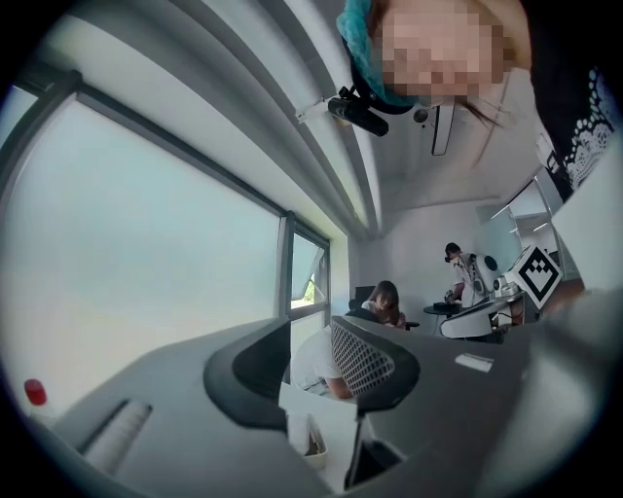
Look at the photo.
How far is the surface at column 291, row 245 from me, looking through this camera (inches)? 48.2
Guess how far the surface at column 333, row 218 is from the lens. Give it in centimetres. 150.7
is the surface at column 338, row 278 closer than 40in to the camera Nope
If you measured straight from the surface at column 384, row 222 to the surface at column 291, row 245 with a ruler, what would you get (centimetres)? 213.5
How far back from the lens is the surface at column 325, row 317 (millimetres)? 1776
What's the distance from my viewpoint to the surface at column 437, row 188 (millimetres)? 2248
